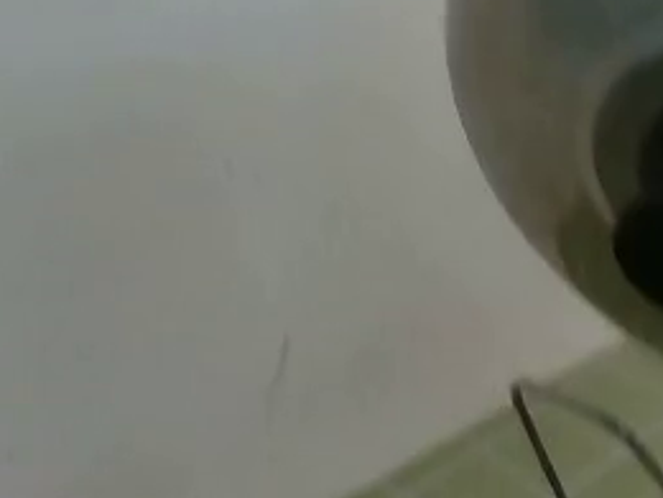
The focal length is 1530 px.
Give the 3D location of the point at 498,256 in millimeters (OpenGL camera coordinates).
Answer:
(70, -3, -652)

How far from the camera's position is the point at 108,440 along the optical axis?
0.522 metres

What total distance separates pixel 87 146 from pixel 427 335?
8.78 inches

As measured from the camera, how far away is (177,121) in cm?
47.9

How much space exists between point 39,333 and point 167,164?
0.066 metres

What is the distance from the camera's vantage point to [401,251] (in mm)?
598

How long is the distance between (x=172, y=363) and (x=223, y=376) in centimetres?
2.9

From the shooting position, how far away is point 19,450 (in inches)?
19.37

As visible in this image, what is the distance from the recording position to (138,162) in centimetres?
47.5

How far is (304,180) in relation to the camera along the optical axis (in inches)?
21.15

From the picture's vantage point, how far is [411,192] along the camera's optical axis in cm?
58.7

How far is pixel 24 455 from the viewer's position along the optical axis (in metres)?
0.495

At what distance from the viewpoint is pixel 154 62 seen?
0.461m

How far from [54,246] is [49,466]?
84 millimetres

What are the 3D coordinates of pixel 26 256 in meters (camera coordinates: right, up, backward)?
(-0.091, -0.002, -0.458)

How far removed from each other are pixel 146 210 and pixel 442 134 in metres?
0.144

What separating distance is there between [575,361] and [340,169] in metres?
0.236

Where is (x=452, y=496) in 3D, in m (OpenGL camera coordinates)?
(0.054, -0.111, -0.702)
